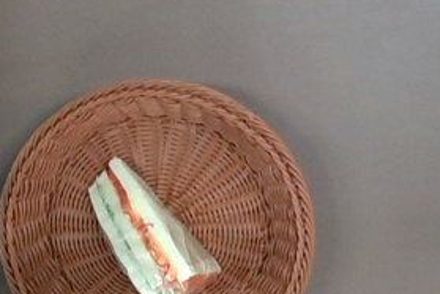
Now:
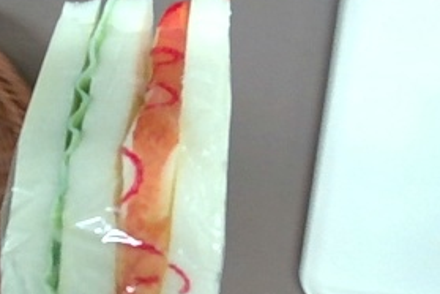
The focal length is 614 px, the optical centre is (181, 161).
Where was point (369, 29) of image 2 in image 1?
out of view
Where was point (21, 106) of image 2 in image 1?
[277, 155]
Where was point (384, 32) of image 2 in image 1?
out of view
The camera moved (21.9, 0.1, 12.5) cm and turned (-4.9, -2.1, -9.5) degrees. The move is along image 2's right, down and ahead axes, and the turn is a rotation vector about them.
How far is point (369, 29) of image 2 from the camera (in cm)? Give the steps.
Same point in image 1: out of view, so can't triangulate
Depth by eye: about 42.8 cm
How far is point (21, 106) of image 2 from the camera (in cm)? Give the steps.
Same point in image 1: (277, 155)
Lens distortion: small
With the camera's turn undone = (277, 155) rotated by (4.9, 2.1, 9.5) degrees = (305, 120)
Shift in x = 305 - 21 = 284 px
Pixels from centre = 305 - 181 = 124 px
Depth = (focal length * move right - pixels from centre * move ahead) / shift = (614 * 21.9 - 124 * 12.5) / 284 = (13446.6 - 1550) / 284 = 11896.6 / 284 = 41.9 cm
